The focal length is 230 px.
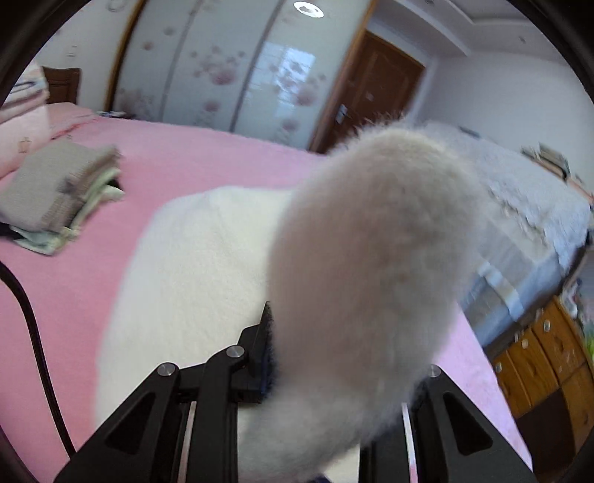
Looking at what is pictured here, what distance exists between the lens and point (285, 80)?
1.510 metres

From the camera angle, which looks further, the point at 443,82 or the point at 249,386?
the point at 443,82

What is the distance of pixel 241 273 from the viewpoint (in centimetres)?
20.1

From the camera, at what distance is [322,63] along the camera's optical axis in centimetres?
143.0

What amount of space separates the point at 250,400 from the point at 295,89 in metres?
2.065

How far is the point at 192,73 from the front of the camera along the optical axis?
1331 millimetres

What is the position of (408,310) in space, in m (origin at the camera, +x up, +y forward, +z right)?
(-0.018, 0.065, 0.036)

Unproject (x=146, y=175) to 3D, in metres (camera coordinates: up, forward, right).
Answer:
(0.206, 0.493, -0.400)

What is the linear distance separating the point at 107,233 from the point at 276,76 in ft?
6.096

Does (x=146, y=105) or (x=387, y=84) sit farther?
(x=387, y=84)

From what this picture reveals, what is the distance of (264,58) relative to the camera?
135.9cm

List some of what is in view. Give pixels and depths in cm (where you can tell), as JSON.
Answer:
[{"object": "pink bedspread", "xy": [208, 164], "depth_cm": 66.9}, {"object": "floral-patterned wardrobe", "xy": [238, 74], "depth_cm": 142.0}, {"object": "brown wooden door", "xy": [375, 89], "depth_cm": 205.9}, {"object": "fluffy cream-white fleece garment", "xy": [208, 268]}]

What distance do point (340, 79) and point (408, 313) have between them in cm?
213.4

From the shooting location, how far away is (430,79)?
1.816 metres

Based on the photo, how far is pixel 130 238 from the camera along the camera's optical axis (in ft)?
0.993

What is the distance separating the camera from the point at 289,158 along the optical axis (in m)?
1.039

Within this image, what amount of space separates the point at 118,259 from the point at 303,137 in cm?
192.5
